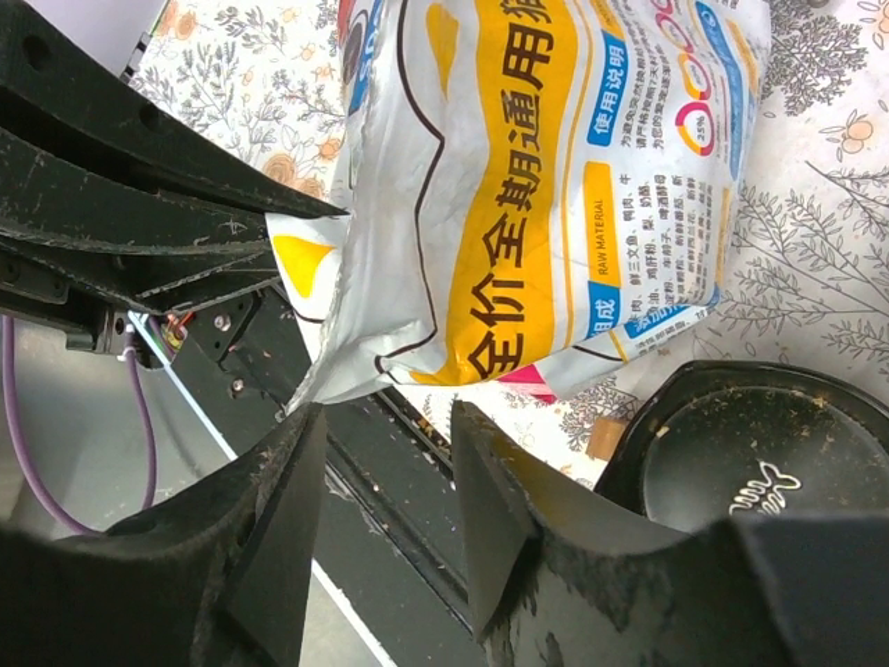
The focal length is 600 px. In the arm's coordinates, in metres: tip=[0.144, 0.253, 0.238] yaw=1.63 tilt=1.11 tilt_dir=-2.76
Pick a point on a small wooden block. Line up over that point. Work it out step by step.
Small wooden block: at (607, 427)
Spot straight below the gripper: (609, 418)
Error right in the image ≈ 0.009 m
Error up in the image ≈ -0.005 m
Image right, in the arm's axes = (cos(yaw), sin(yaw)) = (cos(1.63), sin(1.63)) = (-0.059, 0.998)
Image up, in the arm's axes = (-sin(yaw), cos(yaw)) = (-0.998, -0.059)
Move = error right × image right + error up × image up = 0.009 × (-0.059, 0.998) + (-0.005) × (-0.998, -0.059) = (0.004, 0.009) m
Goal = tip + move = (0.144, 0.253) + (0.004, 0.009) = (0.148, 0.262) m
Length of the move = √(0.004² + 0.009²) = 0.010 m
Lined up before the move (within 0.02 m)? 0.010 < 0.02, so yes
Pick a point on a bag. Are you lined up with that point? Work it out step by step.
Bag: at (554, 114)
Spot straight below the gripper: (609, 418)
Error right in the image ≈ 0.033 m, after correcting for the viewing angle (in raw pixels, the point is left of the landing spot)
Error up in the image ≈ 0.086 m
Image right, in the arm's axes = (cos(yaw), sin(yaw)) = (cos(1.63), sin(1.63)) = (-0.059, 0.998)
Image up, in the arm's axes = (-sin(yaw), cos(yaw)) = (-0.998, -0.059)
Move = error right × image right + error up × image up = 0.033 × (-0.059, 0.998) + 0.086 × (-0.998, -0.059) = (-0.088, 0.028) m
Goal = tip + move = (0.144, 0.253) + (-0.088, 0.028) = (0.056, 0.281) m
Length of the move = √((-0.088)² + 0.028²) = 0.092 m
Lined up (within 0.02 m)? 0.092 ≥ 0.02, so no
